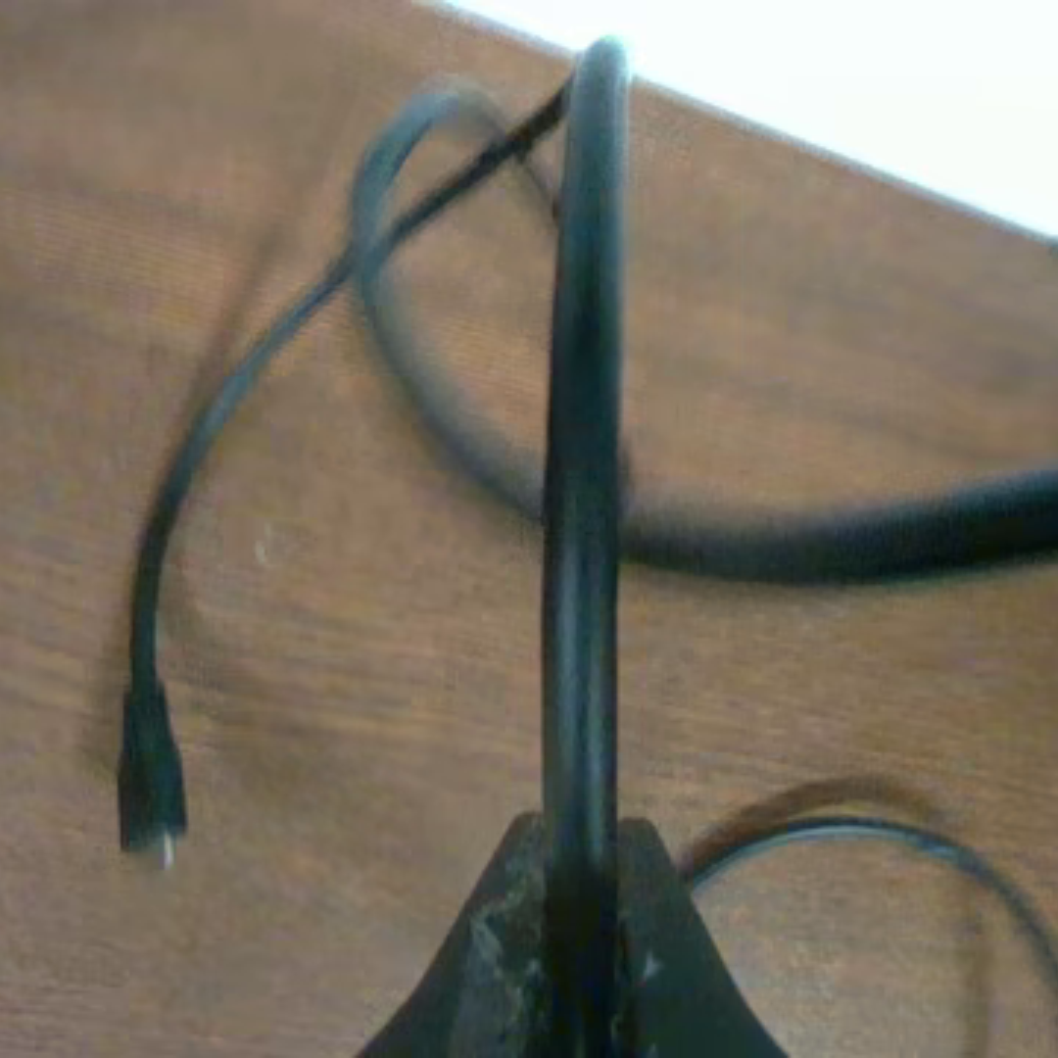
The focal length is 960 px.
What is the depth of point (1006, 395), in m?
0.364
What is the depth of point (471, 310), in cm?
29.9
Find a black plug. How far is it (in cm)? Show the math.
Pixel: (151, 794)
Edges: (152, 680), (152, 856)
Size in pixels = 856 - 680 = 176 px
Real size ≈ 4.3 cm
Distance = focal length × real size / size in pixels = 960 × 4.3 / 176 = 23.5 cm
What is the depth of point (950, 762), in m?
0.311
